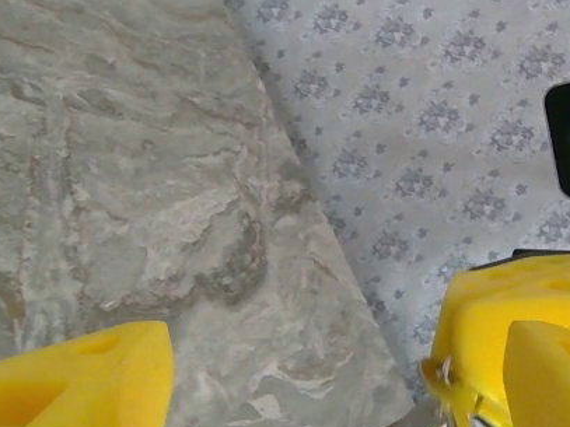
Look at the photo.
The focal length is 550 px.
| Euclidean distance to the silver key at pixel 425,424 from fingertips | 5.6 cm. |
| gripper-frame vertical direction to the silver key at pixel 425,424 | Down. |
